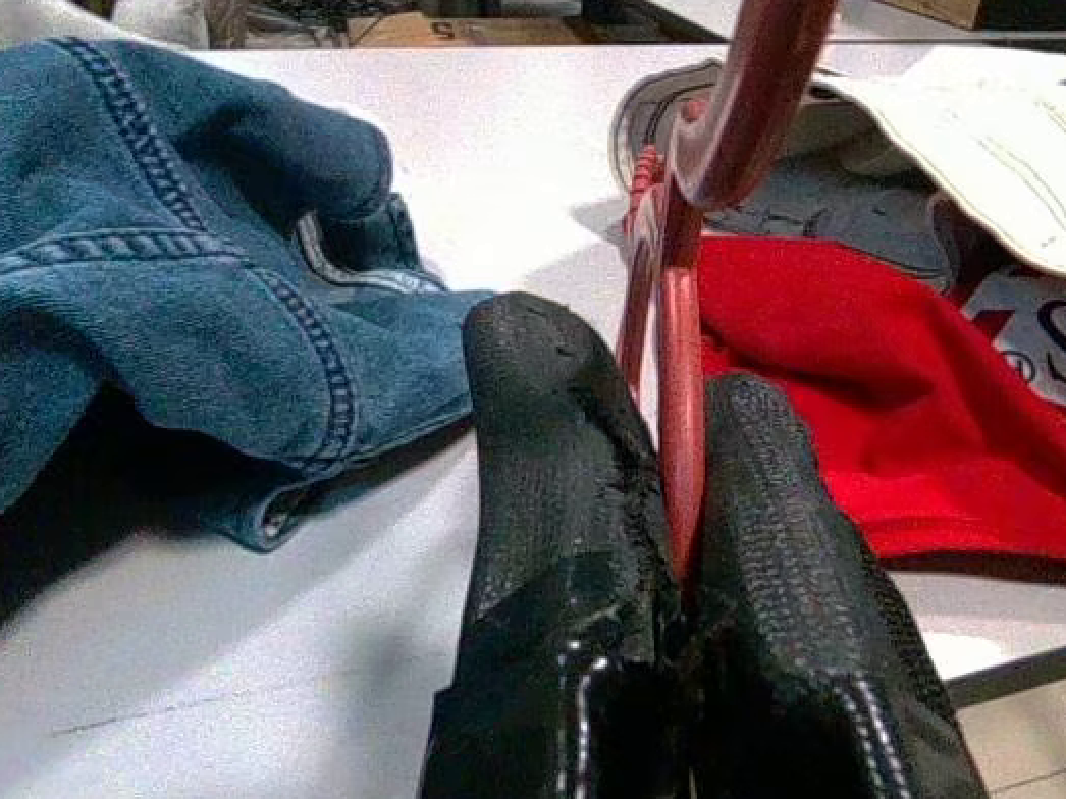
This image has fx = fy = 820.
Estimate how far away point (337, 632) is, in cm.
21.7
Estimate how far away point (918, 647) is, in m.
0.060
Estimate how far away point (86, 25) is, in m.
1.112
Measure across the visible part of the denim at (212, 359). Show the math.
Physical span ≈ 13.9 cm
Edges: (212, 70), (212, 526)
Apparent span = 526 - 70 = 456 px
